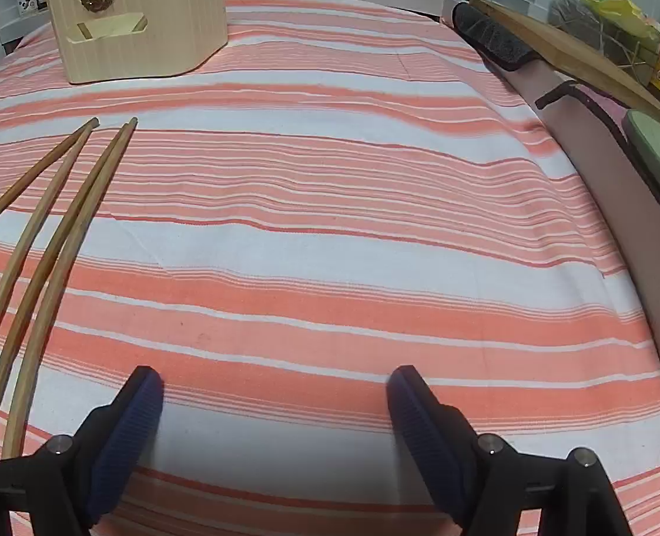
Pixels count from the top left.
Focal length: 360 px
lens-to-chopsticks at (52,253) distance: 13.4 cm
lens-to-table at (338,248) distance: 15.4 cm
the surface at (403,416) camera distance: 10.3 cm
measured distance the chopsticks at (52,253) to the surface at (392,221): 16.4 cm
